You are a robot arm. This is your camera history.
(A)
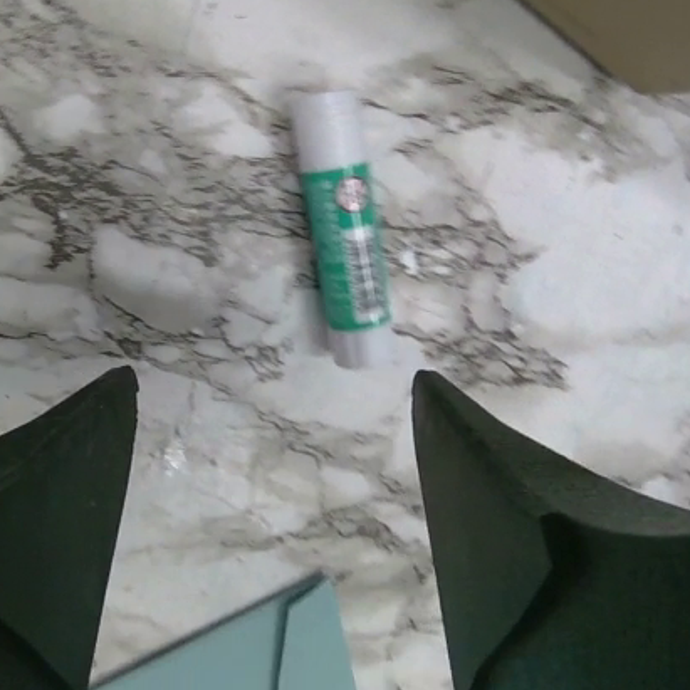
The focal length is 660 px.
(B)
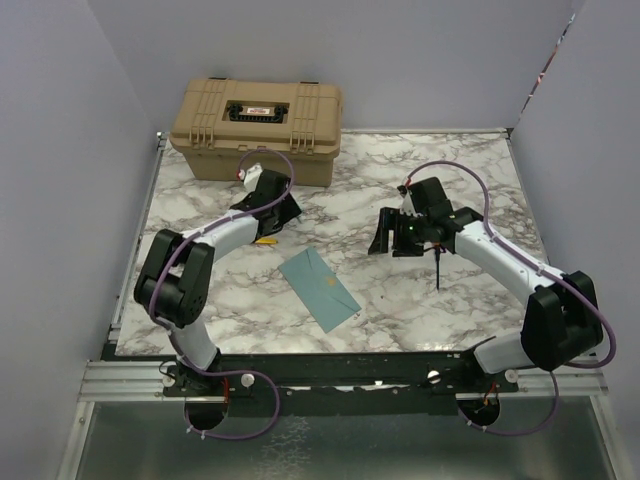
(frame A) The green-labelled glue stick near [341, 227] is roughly 1.9 cm across.
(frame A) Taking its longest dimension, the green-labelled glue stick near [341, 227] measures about 8.1 cm.
